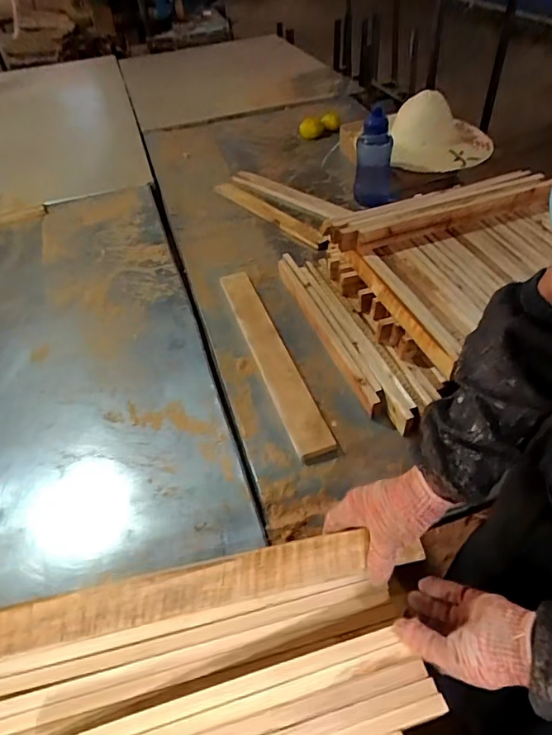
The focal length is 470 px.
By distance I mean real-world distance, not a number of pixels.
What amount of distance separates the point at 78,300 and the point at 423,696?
99.7 cm

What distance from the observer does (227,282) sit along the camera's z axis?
1.12m

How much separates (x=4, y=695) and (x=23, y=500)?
304 millimetres

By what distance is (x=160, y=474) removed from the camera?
2.581ft

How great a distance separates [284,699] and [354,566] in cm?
15.4

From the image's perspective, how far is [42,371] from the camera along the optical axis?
37.66 inches

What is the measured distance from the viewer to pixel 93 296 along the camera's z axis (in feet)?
3.63

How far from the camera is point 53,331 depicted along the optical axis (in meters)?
1.02

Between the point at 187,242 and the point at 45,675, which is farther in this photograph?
the point at 187,242

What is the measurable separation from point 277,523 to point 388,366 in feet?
1.17

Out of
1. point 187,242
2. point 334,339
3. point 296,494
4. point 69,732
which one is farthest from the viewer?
point 187,242

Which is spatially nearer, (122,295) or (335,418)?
(335,418)

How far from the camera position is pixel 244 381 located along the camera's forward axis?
0.93 m

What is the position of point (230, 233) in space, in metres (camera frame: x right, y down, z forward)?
(-0.127, -0.380, 1.328)

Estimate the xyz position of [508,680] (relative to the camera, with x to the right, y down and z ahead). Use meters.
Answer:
(0.218, 0.293, 0.440)

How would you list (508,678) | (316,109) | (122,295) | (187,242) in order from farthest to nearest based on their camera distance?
(316,109) → (187,242) → (122,295) → (508,678)

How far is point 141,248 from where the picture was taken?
4.125ft

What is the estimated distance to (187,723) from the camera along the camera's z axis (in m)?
0.50

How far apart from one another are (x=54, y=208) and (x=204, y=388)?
0.92 m

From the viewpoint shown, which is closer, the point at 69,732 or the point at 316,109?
the point at 69,732

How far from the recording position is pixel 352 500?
0.55 m

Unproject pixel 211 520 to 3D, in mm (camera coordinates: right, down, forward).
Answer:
(-97, 233, 713)

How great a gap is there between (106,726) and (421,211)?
1.00 meters
